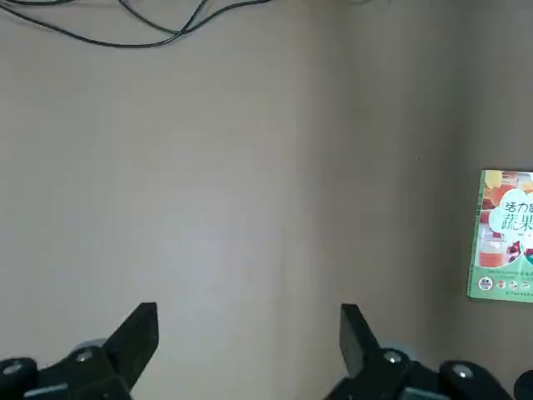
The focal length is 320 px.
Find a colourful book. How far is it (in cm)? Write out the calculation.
Position in the image: (500, 275)
Edges: (499, 299), (509, 171)
Apparent size = √((509 - 499)² + (299 - 171)²) = 128 px
True size ≈ 23.8 cm
Depth = focal length · true size / apparent size = 320 · 23.8 / 128 = 59.5 cm
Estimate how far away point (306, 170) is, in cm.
59.5
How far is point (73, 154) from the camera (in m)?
0.597
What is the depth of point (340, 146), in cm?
59.1
